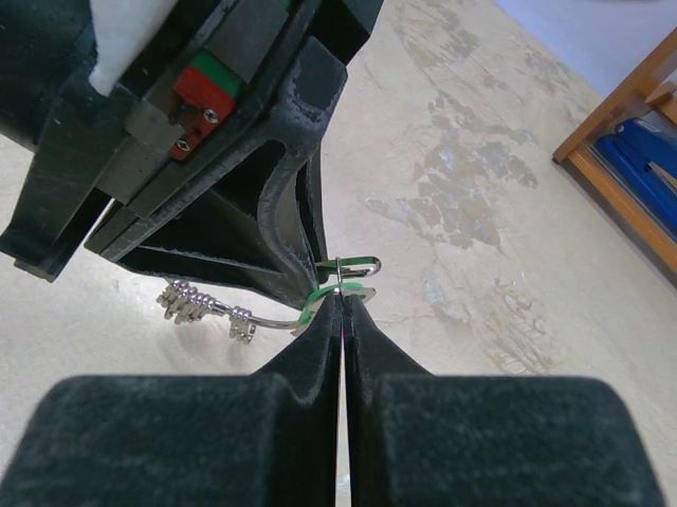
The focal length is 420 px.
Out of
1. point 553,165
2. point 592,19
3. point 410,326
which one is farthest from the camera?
point 592,19

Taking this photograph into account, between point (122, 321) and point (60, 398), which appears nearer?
point (60, 398)

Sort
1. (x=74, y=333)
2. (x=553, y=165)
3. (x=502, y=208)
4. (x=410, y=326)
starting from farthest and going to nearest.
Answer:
(x=553, y=165) → (x=502, y=208) → (x=410, y=326) → (x=74, y=333)

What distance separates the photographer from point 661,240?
0.350m

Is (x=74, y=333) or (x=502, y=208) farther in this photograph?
(x=502, y=208)

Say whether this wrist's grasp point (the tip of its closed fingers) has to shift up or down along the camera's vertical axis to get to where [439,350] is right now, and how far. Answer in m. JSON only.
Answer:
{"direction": "down", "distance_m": 0.047}

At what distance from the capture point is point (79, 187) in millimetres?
81

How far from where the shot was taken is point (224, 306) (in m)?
0.237

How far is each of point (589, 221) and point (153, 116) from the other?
401mm

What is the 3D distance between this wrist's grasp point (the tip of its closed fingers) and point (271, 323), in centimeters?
11.9

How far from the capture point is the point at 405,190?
34.4 centimetres

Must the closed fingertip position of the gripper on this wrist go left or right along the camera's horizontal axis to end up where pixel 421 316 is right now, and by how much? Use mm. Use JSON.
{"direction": "right", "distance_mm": 55}

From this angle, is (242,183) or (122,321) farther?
(122,321)

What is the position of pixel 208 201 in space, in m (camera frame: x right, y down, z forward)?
(-0.038, -0.016, 0.117)

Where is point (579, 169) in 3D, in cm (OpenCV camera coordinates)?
(21.3, -8.2, 37.5)

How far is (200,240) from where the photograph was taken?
0.130 metres

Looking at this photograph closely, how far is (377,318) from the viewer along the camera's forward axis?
0.947 feet

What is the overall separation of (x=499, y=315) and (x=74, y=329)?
0.933ft

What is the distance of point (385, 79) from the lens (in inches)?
15.76

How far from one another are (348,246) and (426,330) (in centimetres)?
8.2

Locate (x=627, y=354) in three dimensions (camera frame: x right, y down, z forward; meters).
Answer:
(0.219, 0.074, 0.319)

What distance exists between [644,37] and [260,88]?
1.782 feet

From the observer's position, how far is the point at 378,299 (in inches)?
11.60

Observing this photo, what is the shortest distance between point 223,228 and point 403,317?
18.9cm

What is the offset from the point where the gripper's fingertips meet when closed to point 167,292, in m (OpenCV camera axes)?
(-0.097, 0.002, 0.079)

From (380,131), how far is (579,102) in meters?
0.248

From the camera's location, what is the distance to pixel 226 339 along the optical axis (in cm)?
26.1
